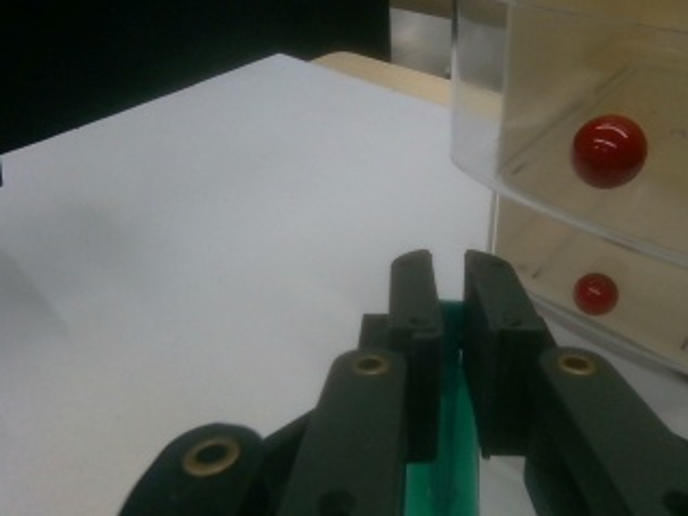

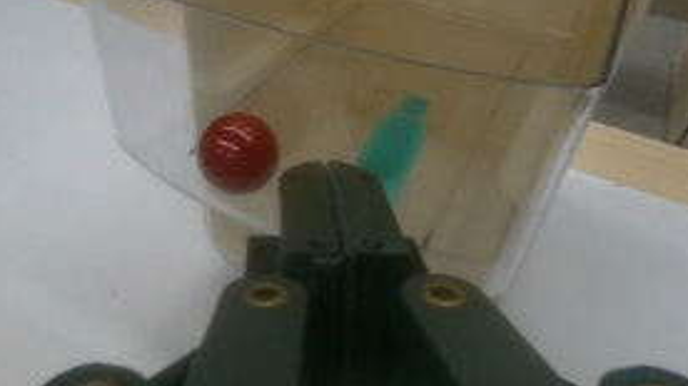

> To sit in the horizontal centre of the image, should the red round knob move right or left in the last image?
right
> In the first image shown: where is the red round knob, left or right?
right
